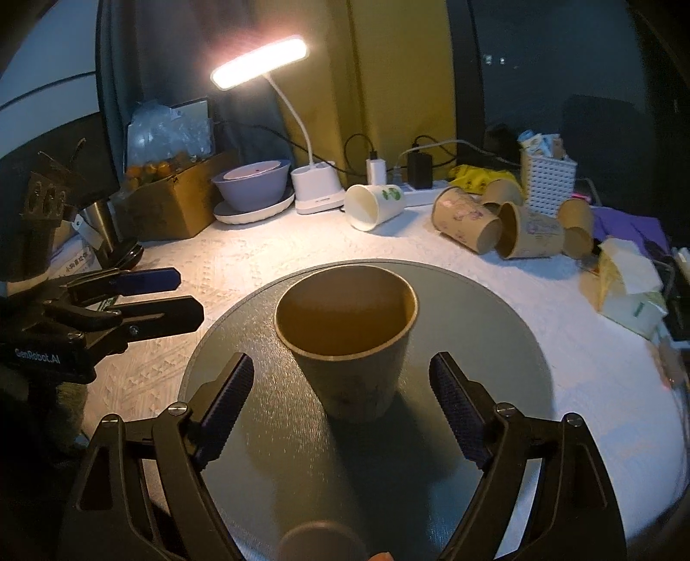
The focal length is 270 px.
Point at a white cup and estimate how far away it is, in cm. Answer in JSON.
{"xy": [370, 205], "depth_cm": 37.4}
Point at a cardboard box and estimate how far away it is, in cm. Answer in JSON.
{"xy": [173, 207], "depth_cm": 41.5}
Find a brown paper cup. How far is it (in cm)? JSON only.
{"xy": [458, 217], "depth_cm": 30.4}
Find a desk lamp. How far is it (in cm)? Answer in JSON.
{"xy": [319, 191], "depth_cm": 50.7}
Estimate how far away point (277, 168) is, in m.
0.468
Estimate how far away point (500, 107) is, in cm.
41.5
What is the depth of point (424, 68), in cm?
34.4
